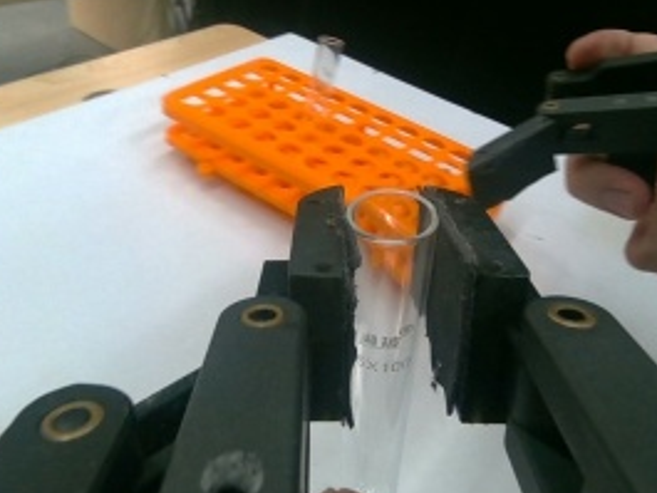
The straight-line distance between the orange rack at [301, 127] and the spot at pixel [145, 107] is 16.5 centimetres.
Of the spot at pixel [145, 107] and the orange rack at [301, 127], the camera is closer to the orange rack at [301, 127].
The depth of the spot at pixel [559, 387] is 6.4 centimetres.
The segment joining the spot at pixel [559, 387] and the spot at pixel [271, 117] has a length of 35.2 centimetres.
The distance between the lens and the spot at pixel [271, 117] is 39.1 centimetres.
